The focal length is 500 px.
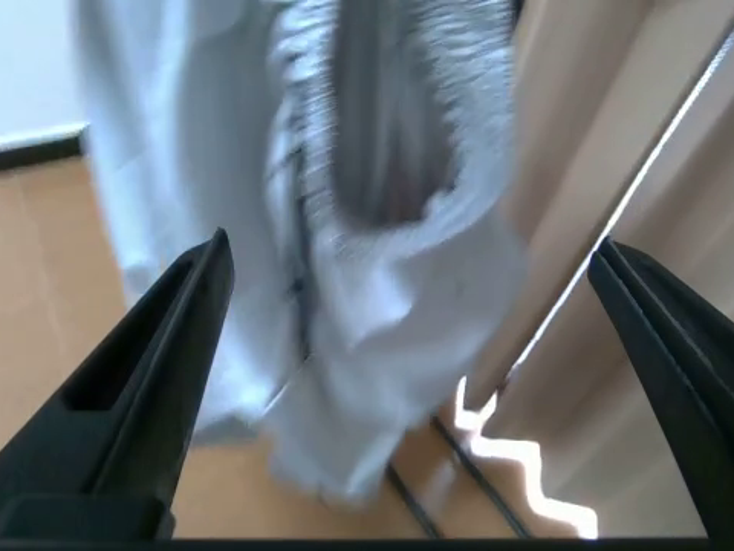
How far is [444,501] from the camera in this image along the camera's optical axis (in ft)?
3.167

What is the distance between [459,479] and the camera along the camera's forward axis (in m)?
0.993

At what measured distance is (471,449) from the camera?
40.78 inches

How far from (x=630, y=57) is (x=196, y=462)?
38.55 inches

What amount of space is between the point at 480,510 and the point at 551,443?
0.192 m

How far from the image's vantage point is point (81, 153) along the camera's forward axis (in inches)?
66.50

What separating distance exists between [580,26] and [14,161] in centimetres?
177.1

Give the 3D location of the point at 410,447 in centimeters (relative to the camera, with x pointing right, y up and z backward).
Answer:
(9.2, -36.1, -103.8)

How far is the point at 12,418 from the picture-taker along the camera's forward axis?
44.13 inches

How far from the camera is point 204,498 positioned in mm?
937

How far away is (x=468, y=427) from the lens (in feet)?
3.483

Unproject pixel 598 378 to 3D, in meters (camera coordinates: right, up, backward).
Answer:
(0.354, -0.158, -0.745)

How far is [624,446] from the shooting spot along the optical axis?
0.778 meters

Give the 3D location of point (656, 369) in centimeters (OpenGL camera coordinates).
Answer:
(8.0, -2.6, -13.4)

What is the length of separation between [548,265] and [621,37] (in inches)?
12.33

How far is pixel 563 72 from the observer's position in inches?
22.46
